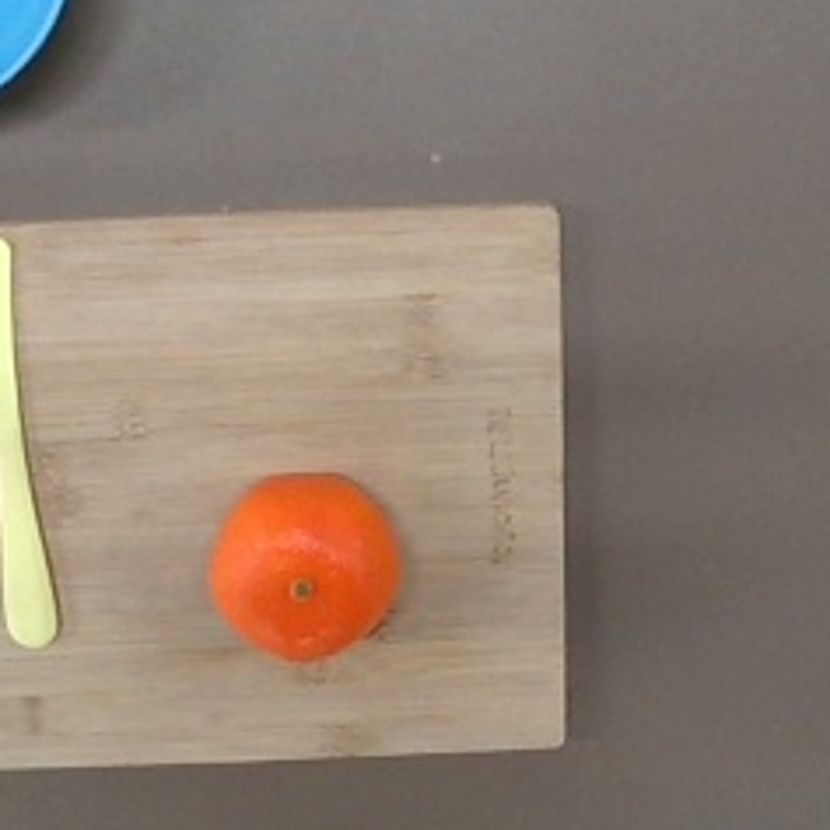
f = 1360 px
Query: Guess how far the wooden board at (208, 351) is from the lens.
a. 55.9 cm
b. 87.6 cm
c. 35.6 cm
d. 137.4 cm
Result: a
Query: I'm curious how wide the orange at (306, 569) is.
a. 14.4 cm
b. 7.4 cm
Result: b
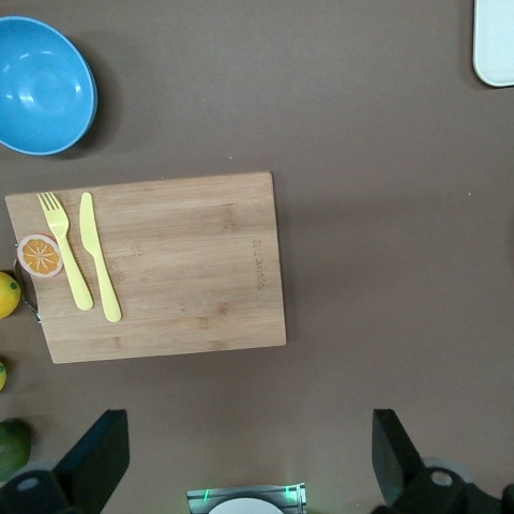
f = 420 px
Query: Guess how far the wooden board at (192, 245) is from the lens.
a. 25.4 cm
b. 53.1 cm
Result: b
